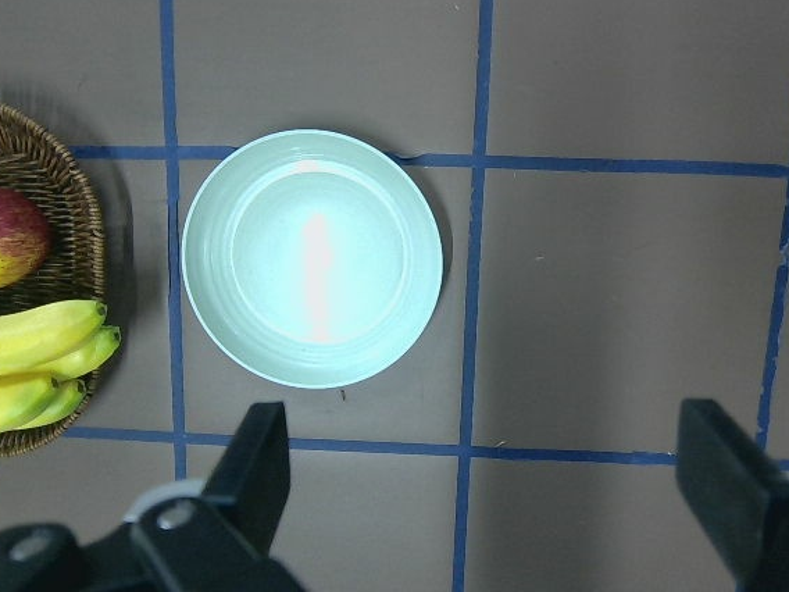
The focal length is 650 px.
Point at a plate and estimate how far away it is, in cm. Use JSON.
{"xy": [310, 257], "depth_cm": 51.0}
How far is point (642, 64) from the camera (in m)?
0.48
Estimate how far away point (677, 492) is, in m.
0.54
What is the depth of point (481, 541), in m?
0.55
